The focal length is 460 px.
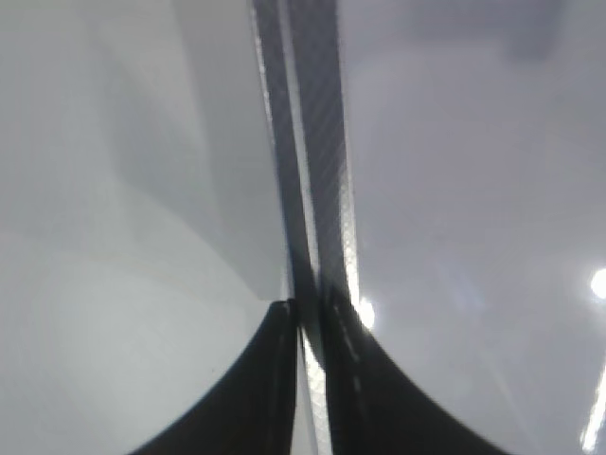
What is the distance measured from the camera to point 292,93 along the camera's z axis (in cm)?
10.9

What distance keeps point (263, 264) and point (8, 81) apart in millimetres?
71

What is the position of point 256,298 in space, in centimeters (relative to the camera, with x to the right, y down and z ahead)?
(-1.3, 2.4, 12.9)

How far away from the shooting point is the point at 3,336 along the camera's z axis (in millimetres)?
124

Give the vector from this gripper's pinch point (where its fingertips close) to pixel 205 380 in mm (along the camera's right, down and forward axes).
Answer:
(-32, 15, 19)

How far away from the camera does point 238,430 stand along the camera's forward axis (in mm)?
66

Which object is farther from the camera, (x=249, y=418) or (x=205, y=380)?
(x=205, y=380)

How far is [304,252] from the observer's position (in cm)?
12.4

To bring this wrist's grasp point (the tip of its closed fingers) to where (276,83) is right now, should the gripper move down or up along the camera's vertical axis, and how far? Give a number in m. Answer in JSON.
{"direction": "up", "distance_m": 0.065}

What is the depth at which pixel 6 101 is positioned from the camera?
99mm

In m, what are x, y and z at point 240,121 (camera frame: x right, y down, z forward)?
(-0.014, -0.021, 0.108)

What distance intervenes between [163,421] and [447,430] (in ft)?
0.345

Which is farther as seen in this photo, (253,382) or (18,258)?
(18,258)

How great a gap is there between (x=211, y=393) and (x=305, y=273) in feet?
0.172

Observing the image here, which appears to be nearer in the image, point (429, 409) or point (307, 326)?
point (429, 409)

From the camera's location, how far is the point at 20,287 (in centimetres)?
11.8

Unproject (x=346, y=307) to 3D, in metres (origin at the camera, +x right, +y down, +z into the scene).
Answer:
(0.010, 0.023, 0.111)

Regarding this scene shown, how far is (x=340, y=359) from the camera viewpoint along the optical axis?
0.291 feet

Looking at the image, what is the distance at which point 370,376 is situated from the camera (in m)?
0.082

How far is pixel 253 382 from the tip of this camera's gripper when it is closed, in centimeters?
4.2

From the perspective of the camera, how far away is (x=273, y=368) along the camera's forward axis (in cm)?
8.5

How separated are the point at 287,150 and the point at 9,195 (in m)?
0.065

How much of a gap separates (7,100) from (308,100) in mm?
65
